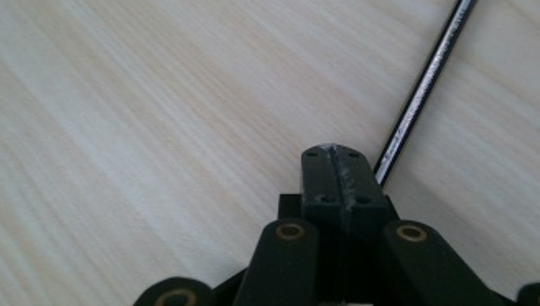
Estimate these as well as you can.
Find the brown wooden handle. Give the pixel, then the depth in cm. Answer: Brown wooden handle not visible.
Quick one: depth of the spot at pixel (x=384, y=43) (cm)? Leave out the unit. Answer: 12
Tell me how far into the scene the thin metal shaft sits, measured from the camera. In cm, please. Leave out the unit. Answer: 12
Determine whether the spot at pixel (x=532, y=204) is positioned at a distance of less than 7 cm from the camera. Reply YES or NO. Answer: NO.
